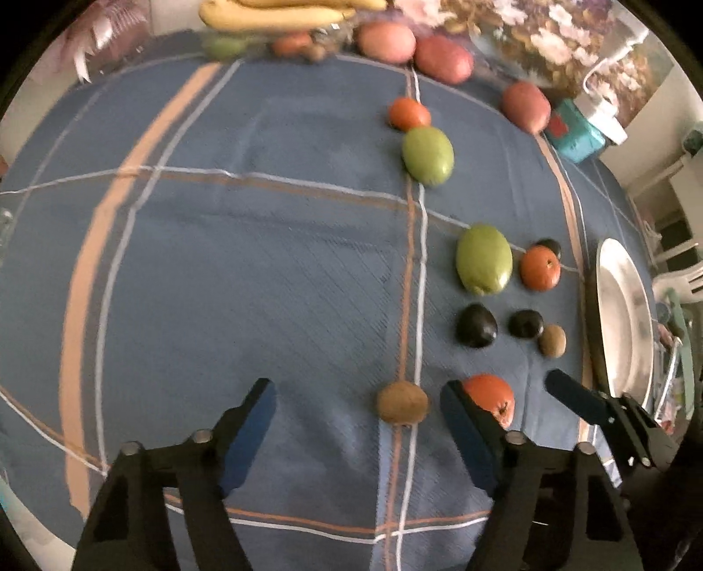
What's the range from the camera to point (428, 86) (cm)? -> It's about 23.1 centimetres away.
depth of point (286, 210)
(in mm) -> About 157 millimetres from the camera.
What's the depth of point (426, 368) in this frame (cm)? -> Looks like 15.6 centimetres.
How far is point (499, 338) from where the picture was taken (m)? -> The camera is 0.173 metres from point (499, 338).
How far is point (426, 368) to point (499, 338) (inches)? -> The distance is about 2.5 inches.
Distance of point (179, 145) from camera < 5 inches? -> No.
